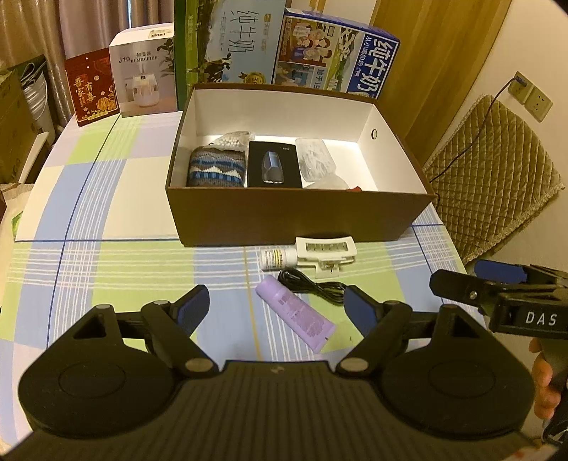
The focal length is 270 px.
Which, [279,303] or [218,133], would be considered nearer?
[279,303]

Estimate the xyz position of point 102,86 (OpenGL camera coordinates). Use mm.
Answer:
(-373, 297, -417)

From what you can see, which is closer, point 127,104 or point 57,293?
point 57,293

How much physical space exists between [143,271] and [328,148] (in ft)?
1.331

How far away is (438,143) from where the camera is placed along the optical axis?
92.5 cm

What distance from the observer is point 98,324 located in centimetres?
7.7

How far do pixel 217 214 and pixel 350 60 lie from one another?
18.98 inches

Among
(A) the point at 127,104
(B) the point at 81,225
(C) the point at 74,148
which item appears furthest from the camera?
(A) the point at 127,104

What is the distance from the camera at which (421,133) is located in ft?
2.863

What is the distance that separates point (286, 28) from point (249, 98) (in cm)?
19.7

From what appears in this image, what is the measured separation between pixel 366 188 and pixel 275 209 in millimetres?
241

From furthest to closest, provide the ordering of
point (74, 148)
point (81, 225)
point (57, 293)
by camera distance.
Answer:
point (74, 148), point (81, 225), point (57, 293)

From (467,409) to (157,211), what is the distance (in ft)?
1.353

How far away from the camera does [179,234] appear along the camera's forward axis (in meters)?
0.327

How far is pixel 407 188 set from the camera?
380 mm

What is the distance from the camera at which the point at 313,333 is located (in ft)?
0.988

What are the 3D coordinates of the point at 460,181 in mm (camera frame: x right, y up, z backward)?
(651, 157, -770)

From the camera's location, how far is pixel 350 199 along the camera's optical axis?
30.1 cm

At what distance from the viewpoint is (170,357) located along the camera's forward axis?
6.2 cm

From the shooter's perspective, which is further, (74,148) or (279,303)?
(74,148)

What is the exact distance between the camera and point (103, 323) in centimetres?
7.6

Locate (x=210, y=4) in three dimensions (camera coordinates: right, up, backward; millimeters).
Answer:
(-117, 387, -333)

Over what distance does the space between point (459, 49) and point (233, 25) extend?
0.717 metres
